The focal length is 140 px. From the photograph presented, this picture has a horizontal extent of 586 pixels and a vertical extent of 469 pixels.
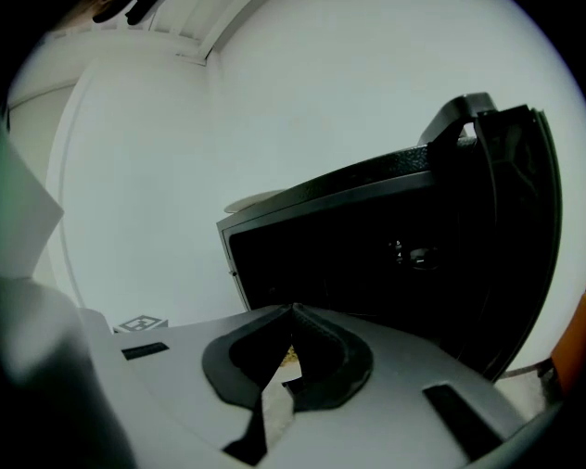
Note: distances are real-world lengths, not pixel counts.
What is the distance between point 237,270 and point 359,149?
0.48 m

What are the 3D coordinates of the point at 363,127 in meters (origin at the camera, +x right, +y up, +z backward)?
(0.220, 0.332, -0.344)

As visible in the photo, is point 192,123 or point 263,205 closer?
point 263,205

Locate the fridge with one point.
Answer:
[366,257]

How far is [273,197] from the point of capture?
0.16 metres

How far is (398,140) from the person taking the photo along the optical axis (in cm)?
30.2

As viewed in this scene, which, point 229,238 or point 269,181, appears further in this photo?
point 269,181

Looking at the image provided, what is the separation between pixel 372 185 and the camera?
0.311ft

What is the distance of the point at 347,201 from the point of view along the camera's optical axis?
0.358ft

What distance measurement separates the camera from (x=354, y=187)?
103 mm

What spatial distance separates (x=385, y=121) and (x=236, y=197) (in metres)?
0.80

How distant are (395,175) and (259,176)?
2.203 feet

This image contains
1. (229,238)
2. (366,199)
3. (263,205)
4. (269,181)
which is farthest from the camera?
(269,181)

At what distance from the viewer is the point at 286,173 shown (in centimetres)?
56.5

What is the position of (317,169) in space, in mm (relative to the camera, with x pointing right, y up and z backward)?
(90, 239, -481)

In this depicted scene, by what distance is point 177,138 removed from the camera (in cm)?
59.5

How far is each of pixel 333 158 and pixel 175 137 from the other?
91.4cm

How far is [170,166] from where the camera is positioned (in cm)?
58.3
